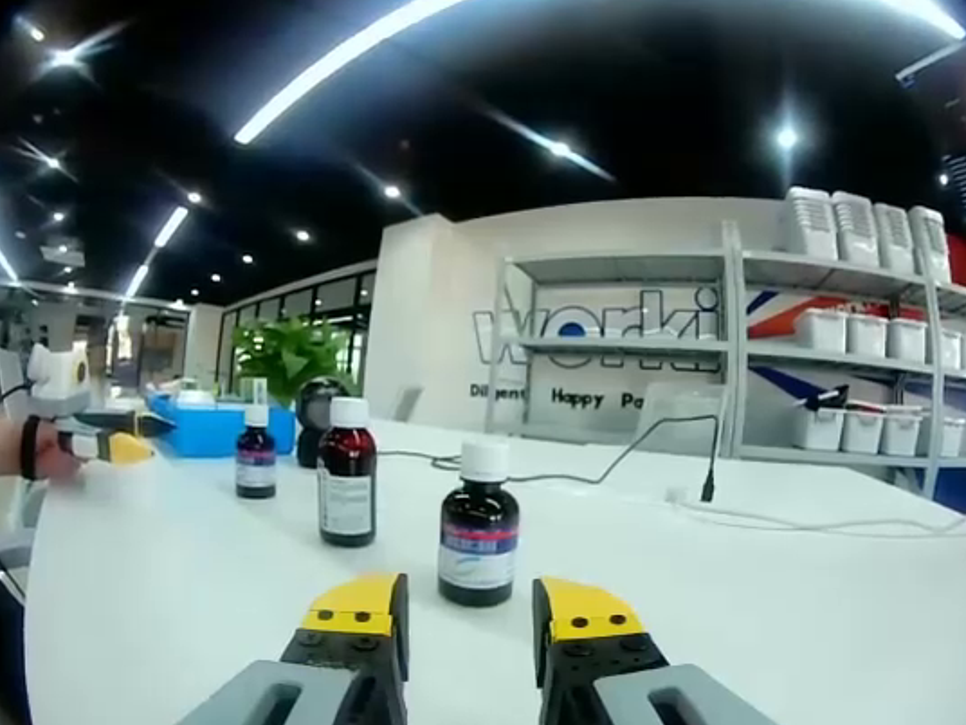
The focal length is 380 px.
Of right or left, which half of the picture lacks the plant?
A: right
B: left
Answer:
A
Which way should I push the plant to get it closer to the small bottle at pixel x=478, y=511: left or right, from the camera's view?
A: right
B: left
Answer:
A
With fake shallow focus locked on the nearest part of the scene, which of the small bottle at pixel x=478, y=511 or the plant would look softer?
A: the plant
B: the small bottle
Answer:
A
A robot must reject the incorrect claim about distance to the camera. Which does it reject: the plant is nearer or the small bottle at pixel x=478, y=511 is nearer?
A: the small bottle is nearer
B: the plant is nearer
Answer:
B
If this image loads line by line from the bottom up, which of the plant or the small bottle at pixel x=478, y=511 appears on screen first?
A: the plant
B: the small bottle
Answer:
B
